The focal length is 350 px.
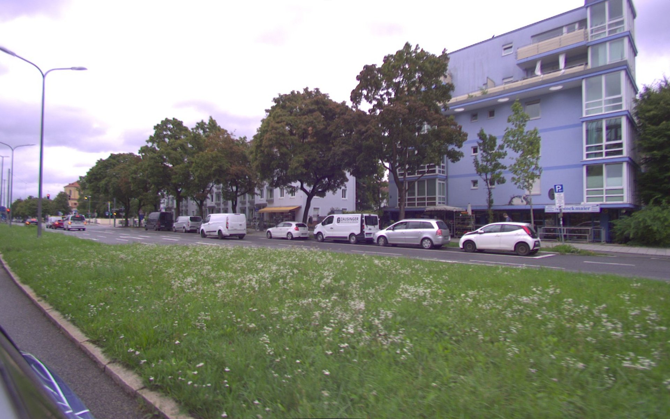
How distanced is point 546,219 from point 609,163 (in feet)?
17.4

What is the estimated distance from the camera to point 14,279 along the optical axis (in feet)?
26.0

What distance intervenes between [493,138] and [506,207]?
5060 millimetres

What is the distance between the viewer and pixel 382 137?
21.0 metres

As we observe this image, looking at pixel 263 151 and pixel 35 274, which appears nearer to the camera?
pixel 35 274

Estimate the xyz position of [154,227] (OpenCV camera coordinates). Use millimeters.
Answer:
(-23869, 2565, 47465)

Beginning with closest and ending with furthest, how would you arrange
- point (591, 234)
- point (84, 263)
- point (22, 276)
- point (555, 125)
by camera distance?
1. point (22, 276)
2. point (84, 263)
3. point (591, 234)
4. point (555, 125)

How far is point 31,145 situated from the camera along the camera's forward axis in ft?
139

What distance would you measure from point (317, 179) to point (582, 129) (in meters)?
20.0

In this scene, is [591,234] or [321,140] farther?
[321,140]

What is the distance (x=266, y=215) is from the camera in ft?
164

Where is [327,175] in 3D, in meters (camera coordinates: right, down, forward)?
(-0.18, -2.86, 31.20)

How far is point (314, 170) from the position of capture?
30.3m

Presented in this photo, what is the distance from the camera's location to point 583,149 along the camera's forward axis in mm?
23708

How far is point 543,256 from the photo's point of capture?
14963mm

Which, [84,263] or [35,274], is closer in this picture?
[35,274]

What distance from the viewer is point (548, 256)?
14.7 meters

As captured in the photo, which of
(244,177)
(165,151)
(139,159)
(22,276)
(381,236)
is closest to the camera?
(22,276)

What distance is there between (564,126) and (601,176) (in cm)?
462

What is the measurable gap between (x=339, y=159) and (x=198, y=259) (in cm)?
1603

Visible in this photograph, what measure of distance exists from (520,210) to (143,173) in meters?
45.1

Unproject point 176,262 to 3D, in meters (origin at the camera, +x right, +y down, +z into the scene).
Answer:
(-4.34, 1.48, 9.83)

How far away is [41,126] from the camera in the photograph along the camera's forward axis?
19.9m
